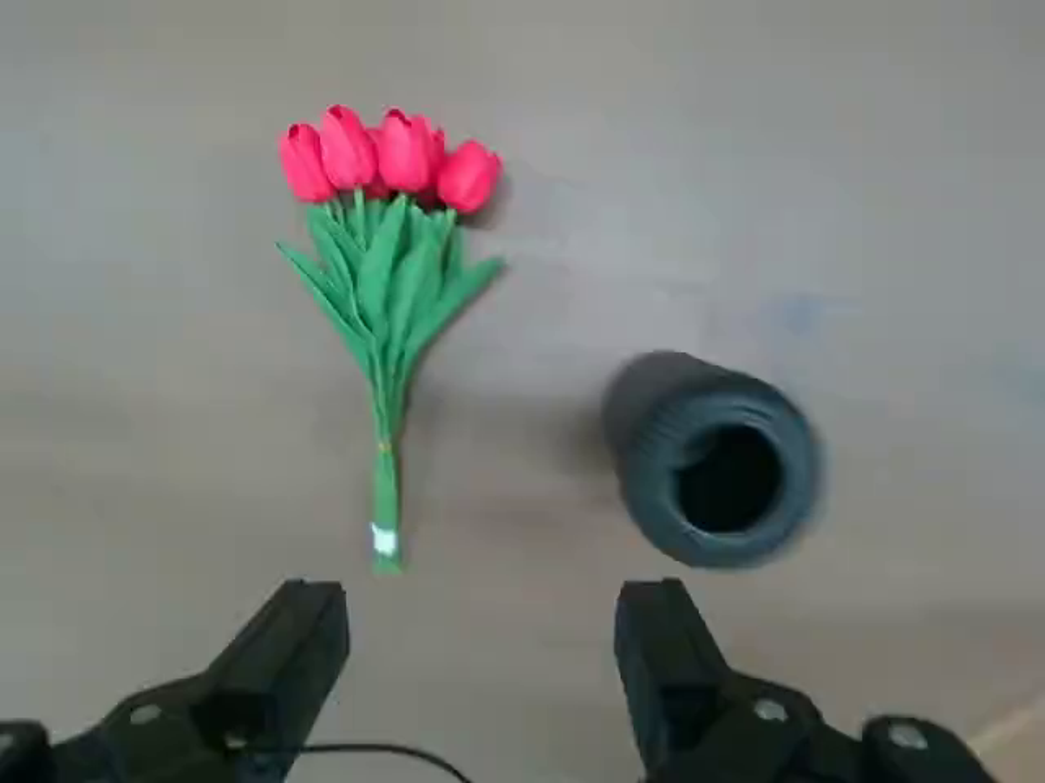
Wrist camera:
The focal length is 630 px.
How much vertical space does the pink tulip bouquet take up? approx. 106 millimetres
